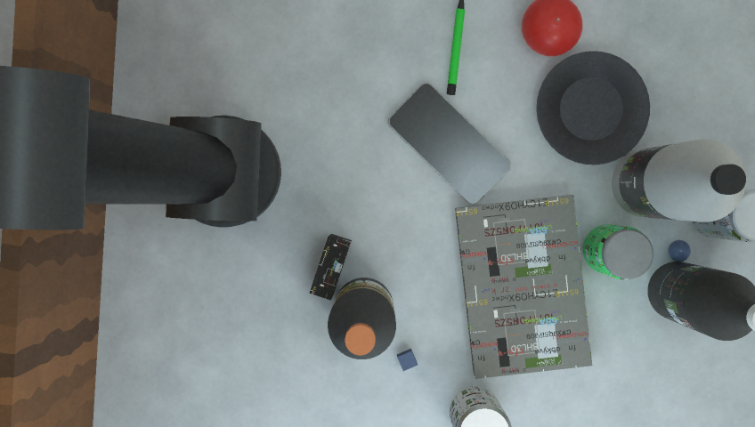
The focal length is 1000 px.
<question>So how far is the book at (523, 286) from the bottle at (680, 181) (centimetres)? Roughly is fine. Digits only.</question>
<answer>29</answer>
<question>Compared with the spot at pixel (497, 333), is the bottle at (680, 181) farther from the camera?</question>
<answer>No.</answer>
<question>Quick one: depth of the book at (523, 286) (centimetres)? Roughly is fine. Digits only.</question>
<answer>127</answer>
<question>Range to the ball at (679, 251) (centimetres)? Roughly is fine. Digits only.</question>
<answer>126</answer>
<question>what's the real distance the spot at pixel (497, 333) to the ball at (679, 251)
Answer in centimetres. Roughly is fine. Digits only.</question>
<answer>25</answer>
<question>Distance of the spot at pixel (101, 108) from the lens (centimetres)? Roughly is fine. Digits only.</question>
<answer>124</answer>
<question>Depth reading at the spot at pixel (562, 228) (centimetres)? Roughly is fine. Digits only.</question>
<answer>127</answer>
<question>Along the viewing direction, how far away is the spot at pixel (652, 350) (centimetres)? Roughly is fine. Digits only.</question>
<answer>129</answer>
